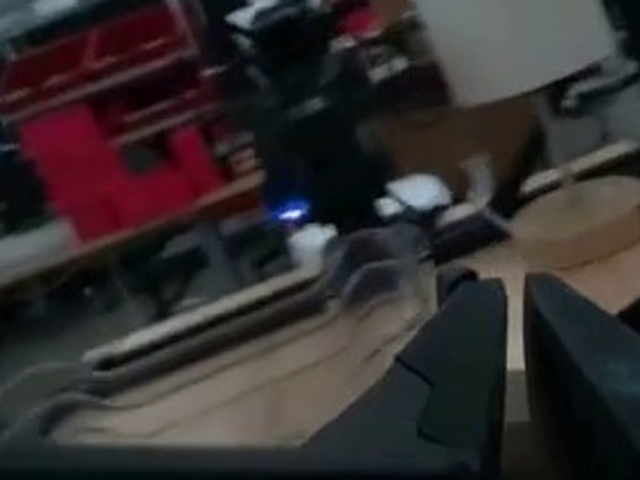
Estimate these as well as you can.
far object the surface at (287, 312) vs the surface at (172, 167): the surface at (172, 167)
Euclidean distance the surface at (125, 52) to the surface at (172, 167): 167.7 cm
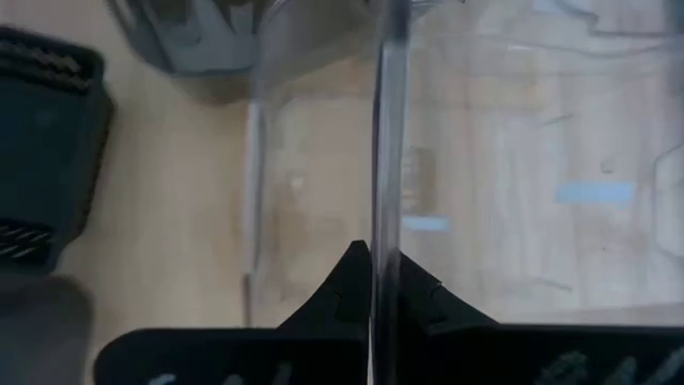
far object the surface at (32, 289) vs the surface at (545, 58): the surface at (545, 58)
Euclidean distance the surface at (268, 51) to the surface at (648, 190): 35.1 cm
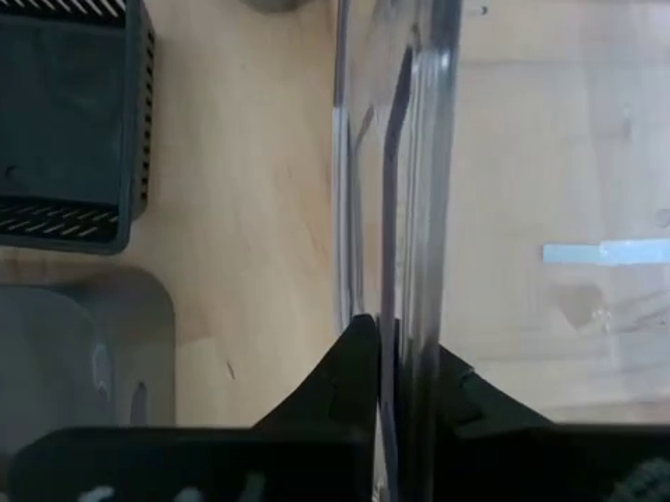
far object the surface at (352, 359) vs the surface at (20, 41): the surface at (20, 41)
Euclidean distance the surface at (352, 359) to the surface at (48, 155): 20.4 cm
